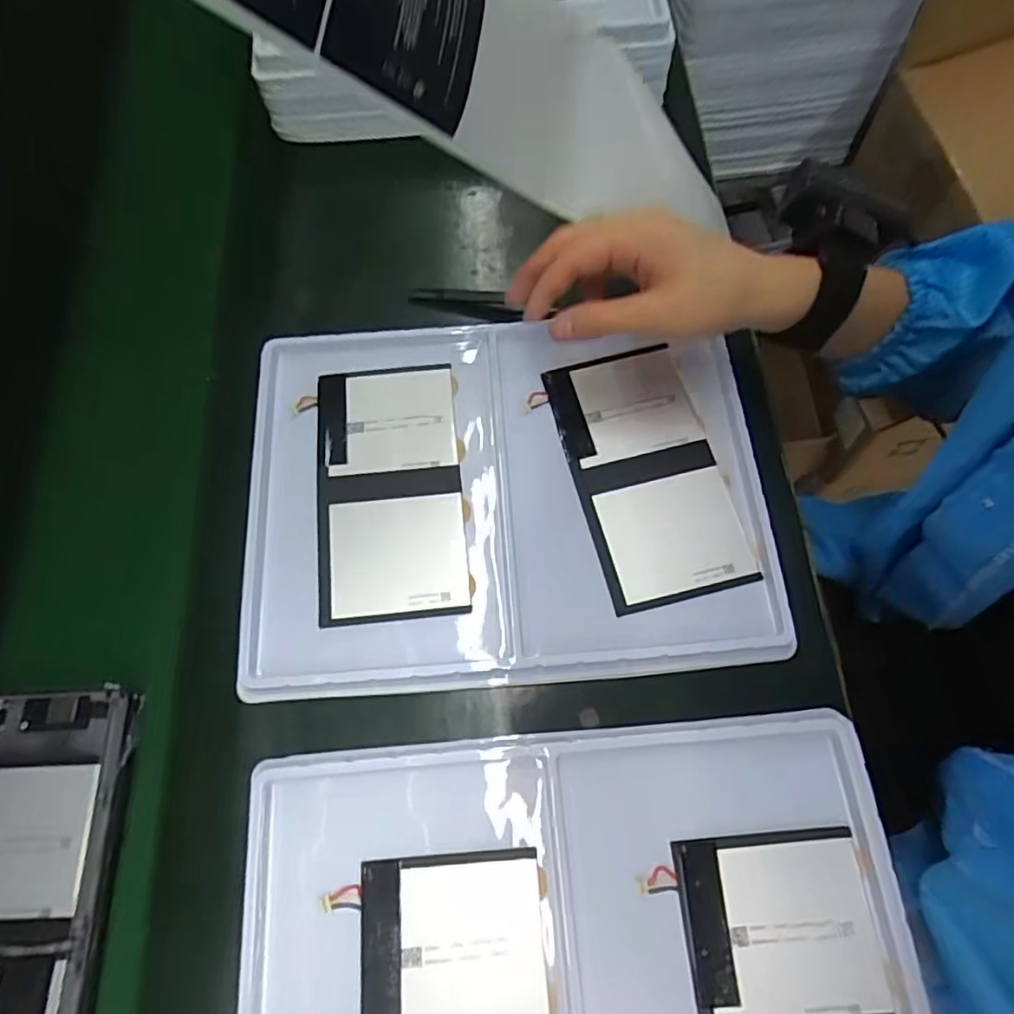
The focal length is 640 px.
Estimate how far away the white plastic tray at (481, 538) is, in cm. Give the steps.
Endpoints: (245, 535), (766, 500)
True span: about 33.4 cm
Span in pixels = sqrt((766 - 245)^2 + (535 - 500)^2) = 522 px
Distance from the camera = focal length * true span / span in pixels = 640 * 33.4 / 522 = 41.0 cm
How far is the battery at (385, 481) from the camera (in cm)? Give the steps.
Endpoints: (375, 370), (397, 620)
True span: about 16.2 cm
Span in pixels = sqrt((397 - 375)^2 + (620 - 370)^2) = 251 px
Distance from the camera = focal length * true span / span in pixels = 640 * 16.2 / 251 = 41.3 cm
